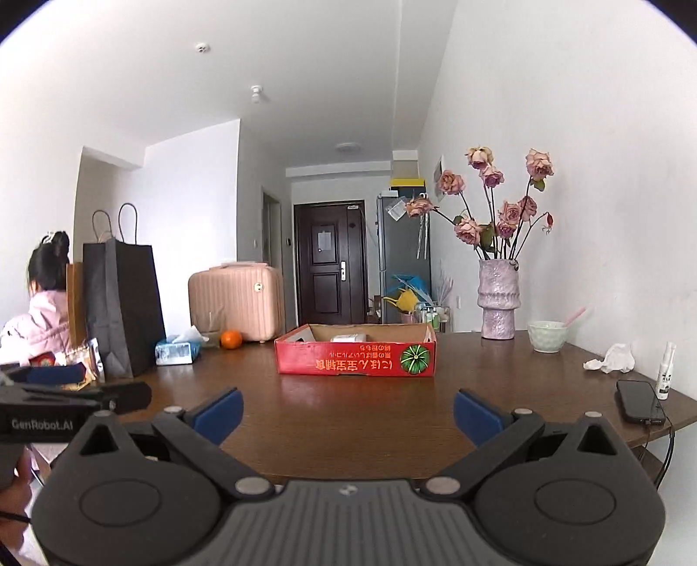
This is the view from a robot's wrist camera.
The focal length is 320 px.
closer one? the surface at (238, 217) / the surface at (575, 211)

The surface at (575, 211)

closer one? the surface at (274, 441) / the surface at (361, 36)

The surface at (274, 441)

closer one? the surface at (315, 109) / the surface at (322, 310)

The surface at (315, 109)

The surface at (306, 217) is how far from the surface at (274, 441)?

5.06 m

Looking at this photo, what's the depth of the surface at (306, 217)?

5.09 m

Distance from the surface at (322, 310) to the surface at (361, 36)?

4.10 m

Please determine how far apart the surface at (575, 211) and the surface at (315, 109) are.

2.97 m

